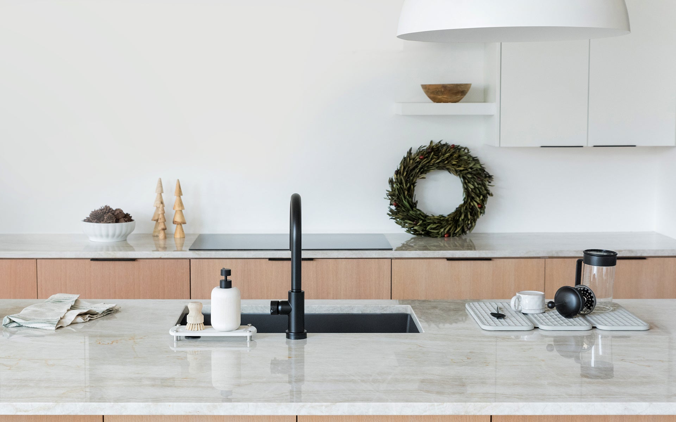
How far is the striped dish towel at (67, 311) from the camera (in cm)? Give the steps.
Edges: (7, 327), (105, 303)
Physical size ≈ 31.3 cm
Apparent size = √((105 − 7)² + (327 − 303)²) = 101 px
Focal length ≈ 620 px
Distance from the camera = focal length × physical size / apparent size = 620 × 31.3 / 101 = 192.1 cm
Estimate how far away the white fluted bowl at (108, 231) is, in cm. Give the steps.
Edges: (82, 229), (134, 229)
Physical size ≈ 28.3 cm
Apparent size = 134 − 82 = 52 px
Distance from the camera = focal length × physical size / apparent size = 620 × 28.3 / 52 = 337.4 cm
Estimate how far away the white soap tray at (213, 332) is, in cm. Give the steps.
Edges: (169, 332), (256, 332)
Physical size ≈ 24.5 cm
Apparent size = 256 − 169 = 87 px
Distance from the camera = focal length × physical size / apparent size = 620 × 24.5 / 87 = 174.6 cm
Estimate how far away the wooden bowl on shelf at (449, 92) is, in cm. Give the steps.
Edges: (420, 86), (471, 85)
Physical size ≈ 28.8 cm
Apparent size = √((471 − 420)² + (86 − 85)²) = 51 px
Distance from the camera = focal length × physical size / apparent size = 620 × 28.8 / 51 = 350.1 cm
